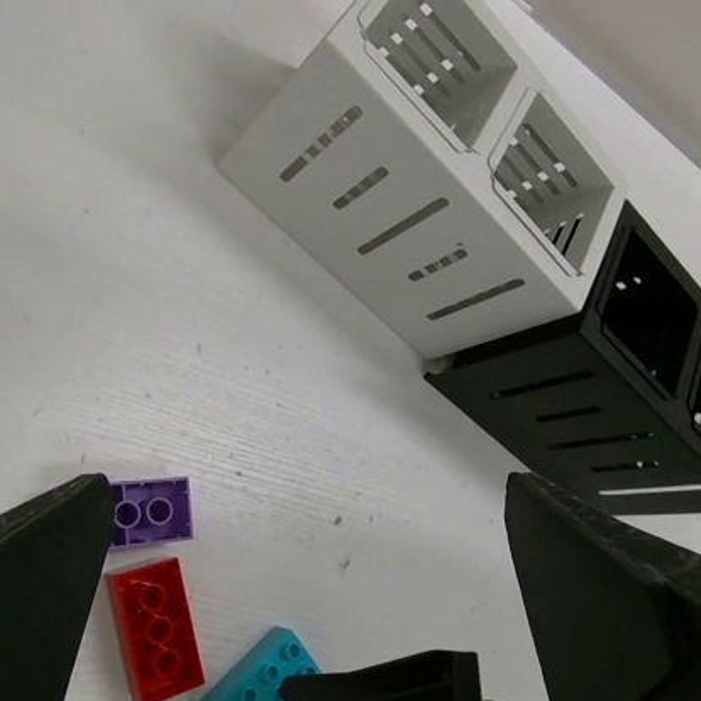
Is the purple lego @ x=149, y=507 to the left or right of the gripper in the image? Format: JSON
Answer:
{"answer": "left"}
In the image, is the red lego @ x=158, y=639 up or down from the purple lego @ x=149, y=507? Format: JSON
Answer:
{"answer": "down"}
For avoiding the red lego @ x=158, y=639, which lateral direction is correct for the gripper? Format: JSON
Answer:
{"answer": "right"}
